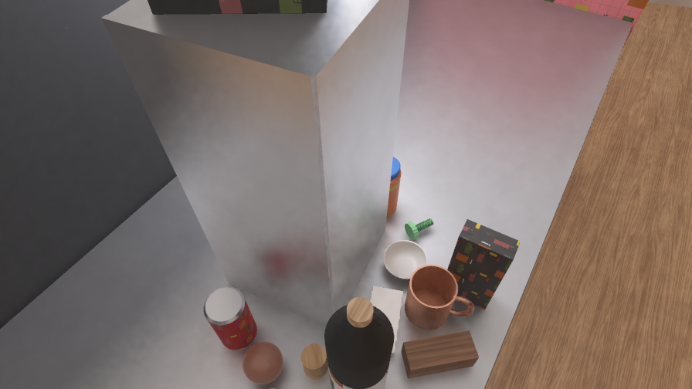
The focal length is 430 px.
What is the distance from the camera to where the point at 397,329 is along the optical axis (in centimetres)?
76.7

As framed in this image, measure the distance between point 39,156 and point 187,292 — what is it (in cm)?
34.8

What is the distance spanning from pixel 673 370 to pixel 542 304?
405mm

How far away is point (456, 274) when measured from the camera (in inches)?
30.40

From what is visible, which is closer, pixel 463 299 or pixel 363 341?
pixel 363 341

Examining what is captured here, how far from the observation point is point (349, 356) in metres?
0.511

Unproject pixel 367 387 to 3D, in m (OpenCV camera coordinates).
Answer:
(0.028, 0.256, 0.574)

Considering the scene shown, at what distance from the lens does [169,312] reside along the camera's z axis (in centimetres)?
81.3

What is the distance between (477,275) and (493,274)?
3.1 cm

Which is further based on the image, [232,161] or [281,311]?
[281,311]

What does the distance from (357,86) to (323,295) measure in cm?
36.1

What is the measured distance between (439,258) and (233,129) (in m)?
0.558

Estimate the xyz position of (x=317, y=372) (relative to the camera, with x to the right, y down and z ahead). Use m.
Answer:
(-0.046, 0.292, 0.708)

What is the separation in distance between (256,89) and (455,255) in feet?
1.551

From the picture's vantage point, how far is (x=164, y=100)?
1.561 feet

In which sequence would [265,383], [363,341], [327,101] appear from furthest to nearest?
[265,383] > [363,341] > [327,101]

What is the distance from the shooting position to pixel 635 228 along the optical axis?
1.665 metres

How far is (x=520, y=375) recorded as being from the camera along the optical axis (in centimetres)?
133.0

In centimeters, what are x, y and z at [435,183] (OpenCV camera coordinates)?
(20.9, -2.6, 100.4)

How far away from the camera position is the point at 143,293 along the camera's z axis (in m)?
0.838

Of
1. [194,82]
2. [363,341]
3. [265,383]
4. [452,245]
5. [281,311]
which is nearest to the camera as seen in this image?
[194,82]

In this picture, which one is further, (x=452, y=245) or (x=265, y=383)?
(x=452, y=245)

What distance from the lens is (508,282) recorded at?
2.769 ft
